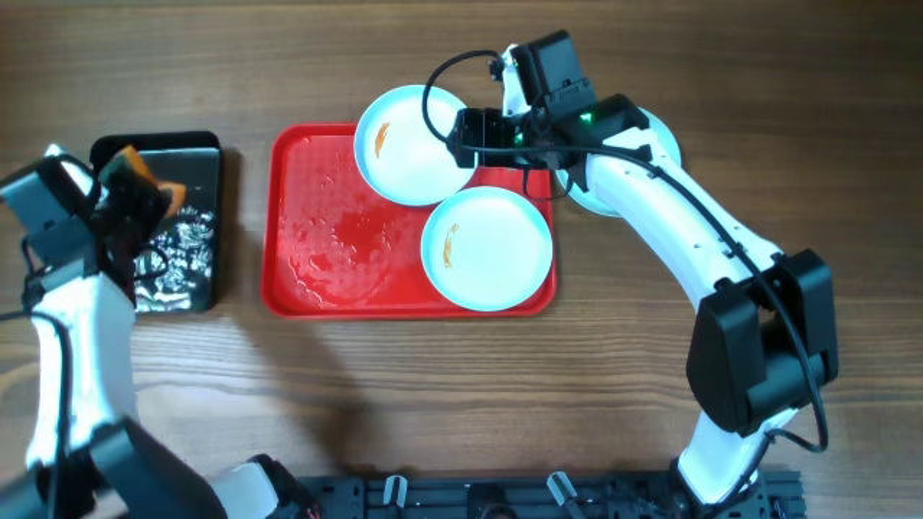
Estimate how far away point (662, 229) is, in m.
0.52
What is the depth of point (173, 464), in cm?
44.0
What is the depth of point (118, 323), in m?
0.54
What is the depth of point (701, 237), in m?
0.49
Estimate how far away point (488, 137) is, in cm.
73.6
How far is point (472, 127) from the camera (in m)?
0.75
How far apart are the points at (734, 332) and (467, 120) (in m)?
0.40
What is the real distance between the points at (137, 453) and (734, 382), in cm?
39.7
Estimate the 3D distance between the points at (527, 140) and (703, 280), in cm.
28.9
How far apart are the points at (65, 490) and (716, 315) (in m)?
0.45
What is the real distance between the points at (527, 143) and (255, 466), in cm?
44.1
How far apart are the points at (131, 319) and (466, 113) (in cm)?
40.2
